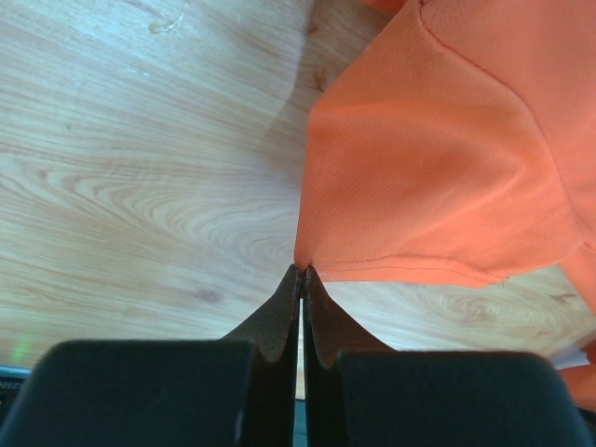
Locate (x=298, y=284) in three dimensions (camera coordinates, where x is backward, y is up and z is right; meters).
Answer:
(-0.123, -0.020, -0.002)

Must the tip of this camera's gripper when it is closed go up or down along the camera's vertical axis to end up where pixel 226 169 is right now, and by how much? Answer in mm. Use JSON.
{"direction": "up", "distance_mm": 46}

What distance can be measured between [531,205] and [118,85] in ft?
0.657

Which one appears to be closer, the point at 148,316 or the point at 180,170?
the point at 180,170

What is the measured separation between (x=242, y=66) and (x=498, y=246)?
0.171m

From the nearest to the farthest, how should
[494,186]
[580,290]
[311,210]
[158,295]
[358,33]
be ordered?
[358,33] → [311,210] → [494,186] → [158,295] → [580,290]

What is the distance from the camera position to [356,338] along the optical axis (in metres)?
0.080

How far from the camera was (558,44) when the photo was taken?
0.446 feet

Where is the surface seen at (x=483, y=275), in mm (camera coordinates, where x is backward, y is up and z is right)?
(-229, -31, 114)

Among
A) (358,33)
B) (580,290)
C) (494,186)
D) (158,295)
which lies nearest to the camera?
(358,33)

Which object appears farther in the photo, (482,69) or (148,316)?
(148,316)

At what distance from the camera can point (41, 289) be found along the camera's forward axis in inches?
7.79

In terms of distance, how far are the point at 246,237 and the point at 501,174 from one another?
5.11 inches

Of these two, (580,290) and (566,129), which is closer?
(566,129)

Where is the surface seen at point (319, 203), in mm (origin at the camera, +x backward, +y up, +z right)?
(-156, 10, 7)

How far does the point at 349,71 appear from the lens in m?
0.139

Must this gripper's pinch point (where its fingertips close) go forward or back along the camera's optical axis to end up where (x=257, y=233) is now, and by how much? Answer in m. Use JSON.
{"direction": "forward", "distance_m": 0.043}

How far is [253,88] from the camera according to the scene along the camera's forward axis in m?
0.142

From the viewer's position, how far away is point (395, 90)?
14.4 cm

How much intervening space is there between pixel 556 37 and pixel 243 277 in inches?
7.19

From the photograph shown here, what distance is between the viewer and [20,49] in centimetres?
12.3

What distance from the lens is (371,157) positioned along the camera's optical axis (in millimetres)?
162

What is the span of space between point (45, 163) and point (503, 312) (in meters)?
0.307

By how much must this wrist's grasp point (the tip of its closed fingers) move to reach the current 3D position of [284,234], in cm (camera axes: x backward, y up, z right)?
(-4.5, 1.6, -0.9)

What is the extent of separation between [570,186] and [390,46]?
0.408ft

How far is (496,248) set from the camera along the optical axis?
212 millimetres

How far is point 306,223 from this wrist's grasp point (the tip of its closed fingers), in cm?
2.3
